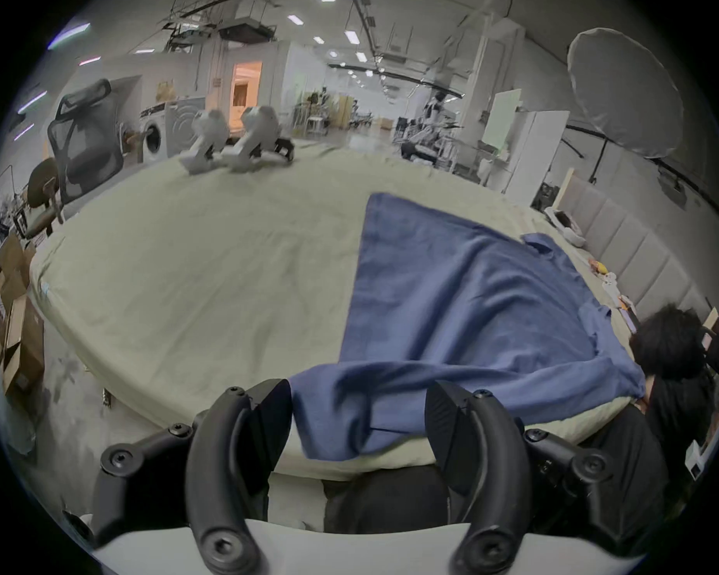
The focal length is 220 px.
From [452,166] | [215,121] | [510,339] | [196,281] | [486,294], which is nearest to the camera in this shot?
[196,281]

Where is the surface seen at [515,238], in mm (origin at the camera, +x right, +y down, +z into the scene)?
(394, -124, 460)

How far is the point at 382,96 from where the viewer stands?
485.8cm

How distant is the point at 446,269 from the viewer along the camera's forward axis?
10.49 inches

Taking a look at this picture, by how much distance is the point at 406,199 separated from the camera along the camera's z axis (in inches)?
17.91

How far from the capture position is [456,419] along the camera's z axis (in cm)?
7.1

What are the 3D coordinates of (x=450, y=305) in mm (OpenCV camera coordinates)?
(98, 20, 224)

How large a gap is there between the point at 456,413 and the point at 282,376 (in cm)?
11.5

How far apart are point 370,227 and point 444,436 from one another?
11.19 inches

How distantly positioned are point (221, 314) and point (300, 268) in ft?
0.31

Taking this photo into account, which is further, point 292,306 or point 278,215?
point 278,215

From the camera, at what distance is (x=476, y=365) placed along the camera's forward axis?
0.577 ft

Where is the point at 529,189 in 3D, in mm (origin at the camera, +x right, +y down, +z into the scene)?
(2321, -1340, 2237)

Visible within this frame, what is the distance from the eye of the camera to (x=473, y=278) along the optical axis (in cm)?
26.6

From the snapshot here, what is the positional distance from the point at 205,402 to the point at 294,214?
0.27 meters

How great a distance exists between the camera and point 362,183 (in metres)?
0.47

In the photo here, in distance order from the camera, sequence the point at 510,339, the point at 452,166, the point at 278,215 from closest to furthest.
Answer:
the point at 510,339 < the point at 278,215 < the point at 452,166

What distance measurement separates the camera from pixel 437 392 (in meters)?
0.10

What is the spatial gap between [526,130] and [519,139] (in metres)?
0.24

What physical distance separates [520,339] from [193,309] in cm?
34.1

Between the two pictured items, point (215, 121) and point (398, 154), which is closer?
point (215, 121)

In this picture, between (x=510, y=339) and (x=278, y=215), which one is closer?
(x=510, y=339)

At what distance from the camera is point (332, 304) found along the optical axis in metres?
0.20
